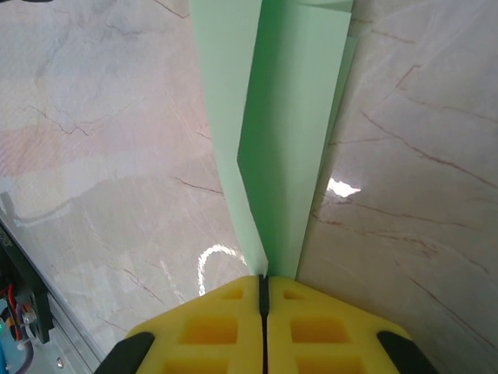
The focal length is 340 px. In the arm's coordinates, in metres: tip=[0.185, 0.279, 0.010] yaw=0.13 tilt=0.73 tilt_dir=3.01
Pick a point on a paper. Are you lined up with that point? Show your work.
Paper: at (272, 16)
Spot straight below the gripper: (272, 289)
Offset right in the picture: about 0.003 m
Offset up in the picture: about 0.070 m
Picture right, in the arm's axes = (cos(yaw), sin(yaw)) = (cos(0.13), sin(0.13)) = (0.992, 0.130)
Picture up, in the arm's axes = (-sin(yaw), cos(yaw)) = (-0.130, 0.992)
Move = offset right * picture right + offset up * picture up = 0.003 * (0.992, 0.130) + 0.070 * (-0.130, 0.992) = (-0.006, 0.070) m
New position = tip + move = (0.185, 0.279) + (-0.006, 0.070) = (0.179, 0.349) m
Length of the move = sqrt((-0.006)^2 + 0.070^2) = 0.070 m
Lined up (within 0.02 m)? 0.070 >= 0.02, so no
